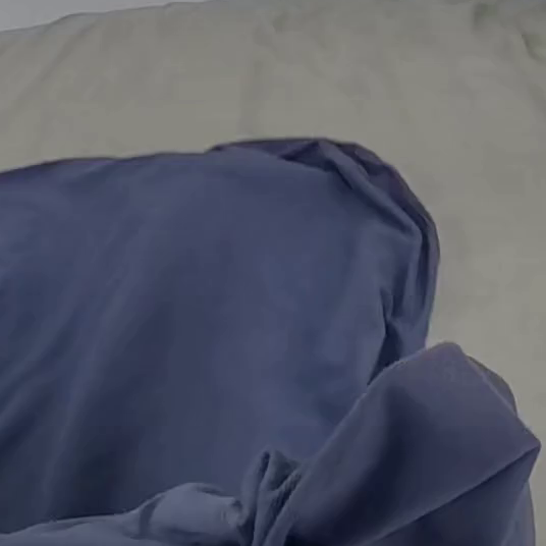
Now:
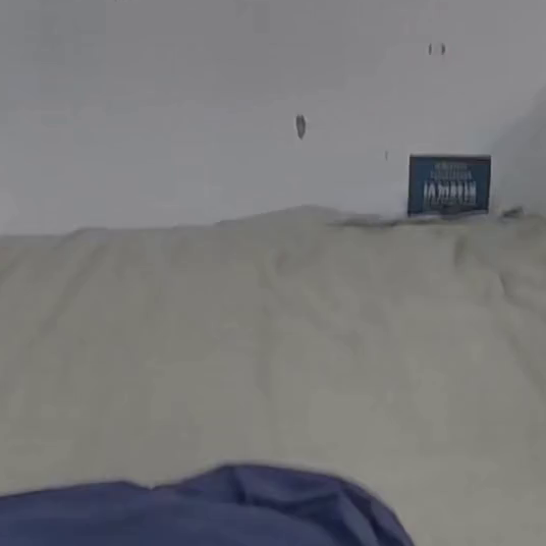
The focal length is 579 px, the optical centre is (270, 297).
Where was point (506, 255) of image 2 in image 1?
[530, 20]
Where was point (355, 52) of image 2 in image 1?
out of view
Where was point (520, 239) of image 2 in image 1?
[545, 9]
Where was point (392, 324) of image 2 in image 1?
[399, 73]
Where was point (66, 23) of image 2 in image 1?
out of view
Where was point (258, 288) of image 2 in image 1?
[252, 46]
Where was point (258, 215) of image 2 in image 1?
out of view
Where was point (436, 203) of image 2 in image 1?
out of view
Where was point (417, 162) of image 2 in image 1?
out of view
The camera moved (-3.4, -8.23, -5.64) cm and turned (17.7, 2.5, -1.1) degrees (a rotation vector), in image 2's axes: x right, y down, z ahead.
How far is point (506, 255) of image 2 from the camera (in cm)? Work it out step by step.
In image 1: (530, 20)
Lens distortion: too large to triangulate
Depth by eye: about 89.3 cm
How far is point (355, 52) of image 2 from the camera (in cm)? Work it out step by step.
In image 1: out of view, so can't triangulate
Depth by eye: about 105.3 cm
